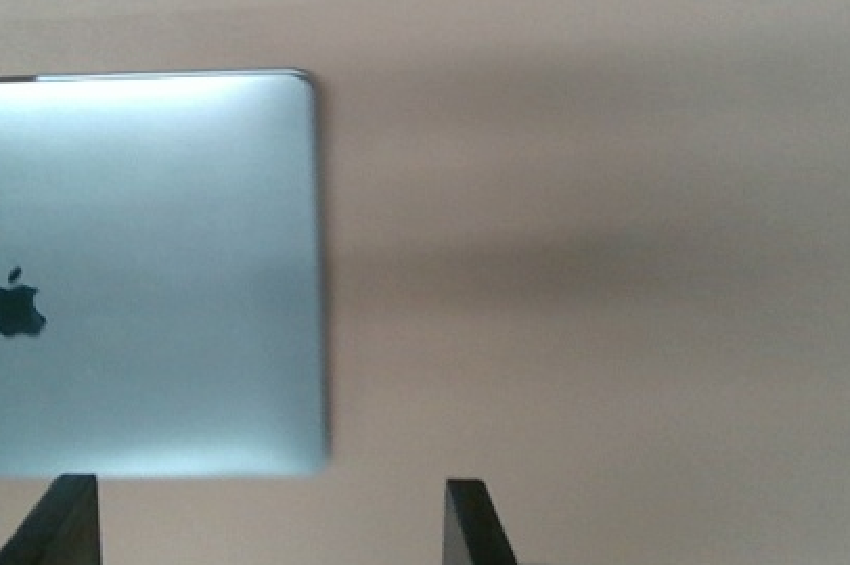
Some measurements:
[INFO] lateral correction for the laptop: left
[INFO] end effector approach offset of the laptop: 23 centimetres
